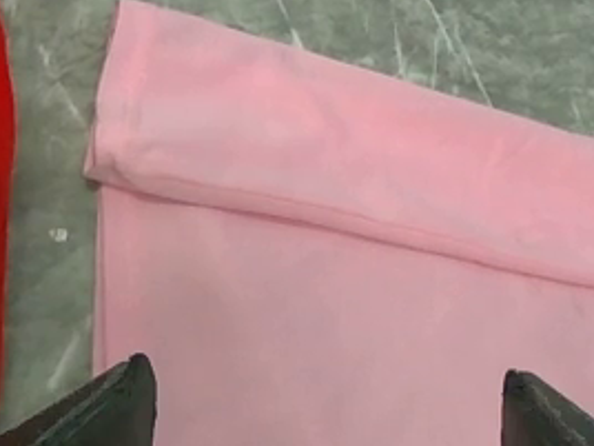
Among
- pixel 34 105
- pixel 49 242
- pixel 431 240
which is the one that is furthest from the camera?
pixel 431 240

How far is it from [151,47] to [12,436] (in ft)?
1.04

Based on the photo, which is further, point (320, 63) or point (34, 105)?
point (320, 63)

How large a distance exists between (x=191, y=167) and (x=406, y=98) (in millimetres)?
133

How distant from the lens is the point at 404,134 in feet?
1.48

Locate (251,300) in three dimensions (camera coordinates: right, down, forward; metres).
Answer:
(-0.020, 0.036, 0.396)

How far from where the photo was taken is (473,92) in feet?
1.65

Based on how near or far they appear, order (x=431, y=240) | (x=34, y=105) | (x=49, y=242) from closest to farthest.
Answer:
(x=49, y=242), (x=34, y=105), (x=431, y=240)

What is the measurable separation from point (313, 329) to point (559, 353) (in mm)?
140

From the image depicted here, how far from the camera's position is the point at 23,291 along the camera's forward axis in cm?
36.1

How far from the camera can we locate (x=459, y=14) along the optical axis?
1.720 ft

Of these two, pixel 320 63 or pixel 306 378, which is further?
pixel 320 63

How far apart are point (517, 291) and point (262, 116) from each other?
6.36 inches

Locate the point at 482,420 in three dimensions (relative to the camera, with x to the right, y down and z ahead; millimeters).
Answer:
(90, 96, 413)

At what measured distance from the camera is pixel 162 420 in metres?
0.36

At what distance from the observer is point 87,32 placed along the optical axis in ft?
1.39

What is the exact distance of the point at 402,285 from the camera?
0.43 m

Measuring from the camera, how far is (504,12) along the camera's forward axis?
1.771 ft

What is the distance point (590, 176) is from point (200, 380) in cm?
26.8

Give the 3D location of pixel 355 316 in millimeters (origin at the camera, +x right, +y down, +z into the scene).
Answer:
(28, 45, 412)

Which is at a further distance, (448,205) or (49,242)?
(448,205)

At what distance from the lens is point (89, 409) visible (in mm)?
119

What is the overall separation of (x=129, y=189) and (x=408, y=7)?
0.21 m
